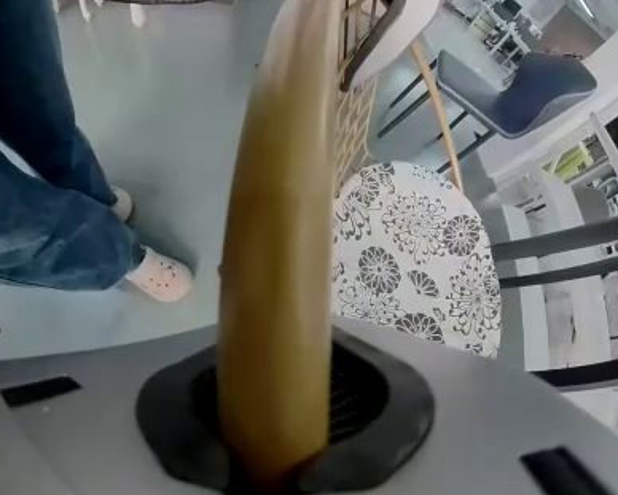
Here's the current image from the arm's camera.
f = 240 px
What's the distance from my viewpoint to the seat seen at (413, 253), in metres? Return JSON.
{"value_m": 0.390}
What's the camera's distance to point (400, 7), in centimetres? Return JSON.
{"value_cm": 9.3}
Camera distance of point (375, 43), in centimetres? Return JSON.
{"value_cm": 11.6}
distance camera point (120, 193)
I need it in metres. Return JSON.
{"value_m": 0.719}
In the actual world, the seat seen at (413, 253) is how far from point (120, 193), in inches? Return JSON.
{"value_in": 37.0}
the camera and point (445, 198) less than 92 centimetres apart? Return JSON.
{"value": true}
